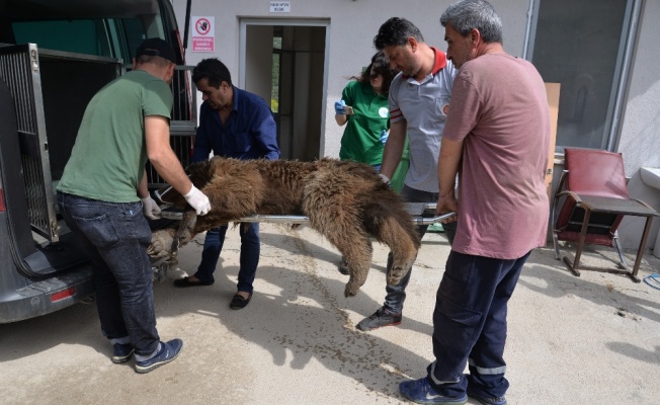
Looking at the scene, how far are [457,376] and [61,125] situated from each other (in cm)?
383

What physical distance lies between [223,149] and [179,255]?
1719 mm

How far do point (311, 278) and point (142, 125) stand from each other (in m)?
2.42

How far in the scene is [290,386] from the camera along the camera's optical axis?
306 centimetres

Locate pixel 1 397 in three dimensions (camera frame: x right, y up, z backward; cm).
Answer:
(-190, -113, -283)

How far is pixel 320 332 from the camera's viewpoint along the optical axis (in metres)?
3.72

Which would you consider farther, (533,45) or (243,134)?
(533,45)

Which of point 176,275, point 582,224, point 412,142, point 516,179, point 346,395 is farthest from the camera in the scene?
point 582,224

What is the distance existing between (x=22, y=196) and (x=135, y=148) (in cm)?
77

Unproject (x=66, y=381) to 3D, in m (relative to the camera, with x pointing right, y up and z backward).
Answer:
(-1.62, -1.10, -3.01)

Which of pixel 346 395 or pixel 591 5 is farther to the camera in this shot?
pixel 591 5

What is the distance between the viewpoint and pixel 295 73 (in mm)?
10281

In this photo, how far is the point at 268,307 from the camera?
411 cm

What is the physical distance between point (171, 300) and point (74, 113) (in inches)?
72.4

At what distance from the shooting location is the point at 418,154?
3.56m

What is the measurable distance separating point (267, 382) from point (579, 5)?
5673 mm

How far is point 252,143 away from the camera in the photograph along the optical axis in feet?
12.6

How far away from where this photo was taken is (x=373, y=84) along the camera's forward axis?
4.65 meters

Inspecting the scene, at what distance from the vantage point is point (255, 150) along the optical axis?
3875 millimetres

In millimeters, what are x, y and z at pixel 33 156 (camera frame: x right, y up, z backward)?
(-1791, 279, -2957)

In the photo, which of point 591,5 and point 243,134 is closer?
point 243,134

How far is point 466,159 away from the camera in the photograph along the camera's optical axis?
2570 mm

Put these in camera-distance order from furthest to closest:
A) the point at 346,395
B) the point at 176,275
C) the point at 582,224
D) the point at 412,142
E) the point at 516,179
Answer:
the point at 582,224 → the point at 176,275 → the point at 412,142 → the point at 346,395 → the point at 516,179
